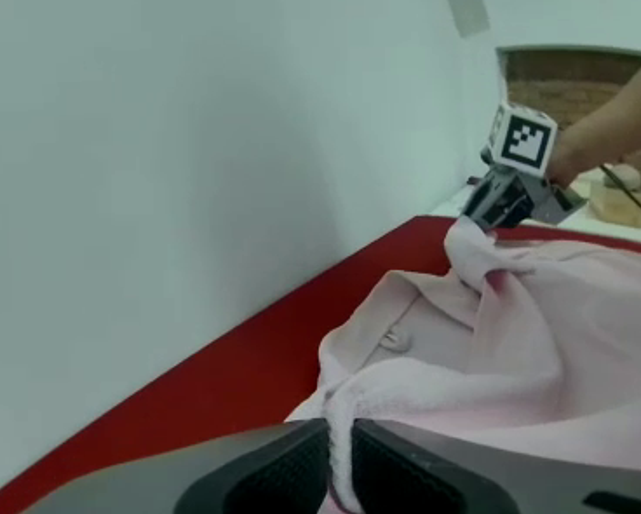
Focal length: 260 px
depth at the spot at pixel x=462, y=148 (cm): 98
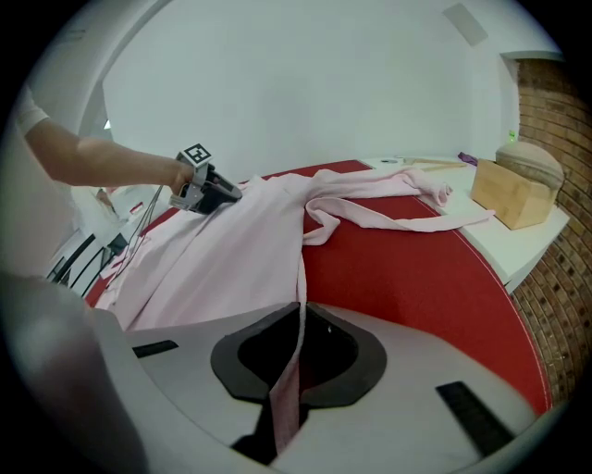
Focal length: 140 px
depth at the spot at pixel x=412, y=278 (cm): 11
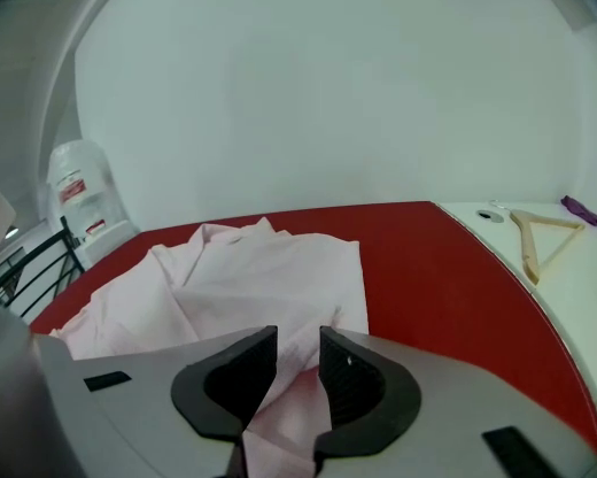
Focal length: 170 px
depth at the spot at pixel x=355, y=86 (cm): 31
